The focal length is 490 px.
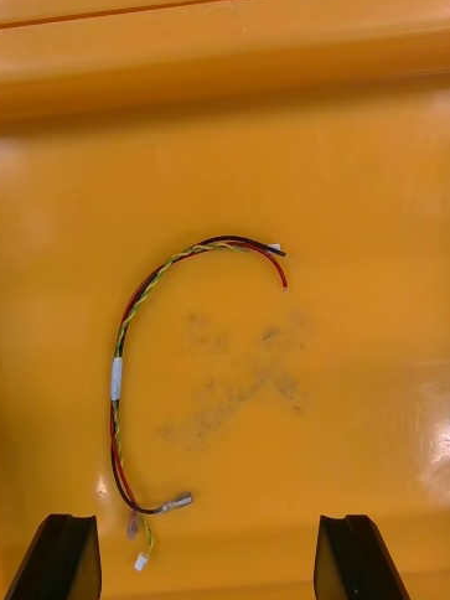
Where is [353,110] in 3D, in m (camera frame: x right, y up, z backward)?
(0.055, 0.081, -0.209)

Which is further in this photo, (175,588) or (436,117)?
(175,588)

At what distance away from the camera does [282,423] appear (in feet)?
0.828

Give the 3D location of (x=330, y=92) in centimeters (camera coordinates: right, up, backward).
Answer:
(4.5, 8.8, -20.6)

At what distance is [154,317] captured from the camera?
0.233 metres

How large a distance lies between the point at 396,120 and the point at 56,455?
231 millimetres

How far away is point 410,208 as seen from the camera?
0.730 ft

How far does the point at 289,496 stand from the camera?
266mm

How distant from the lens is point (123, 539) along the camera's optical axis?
0.270 metres

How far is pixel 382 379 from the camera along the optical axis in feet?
0.812

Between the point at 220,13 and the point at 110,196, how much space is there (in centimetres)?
9.8

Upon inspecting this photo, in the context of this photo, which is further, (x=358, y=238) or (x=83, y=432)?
(x=83, y=432)

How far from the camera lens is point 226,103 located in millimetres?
206

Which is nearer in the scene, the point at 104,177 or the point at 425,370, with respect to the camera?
the point at 104,177

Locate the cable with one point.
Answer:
(117, 378)

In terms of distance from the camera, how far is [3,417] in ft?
0.808

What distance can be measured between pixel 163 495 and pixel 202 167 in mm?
172

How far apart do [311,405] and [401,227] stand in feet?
0.320
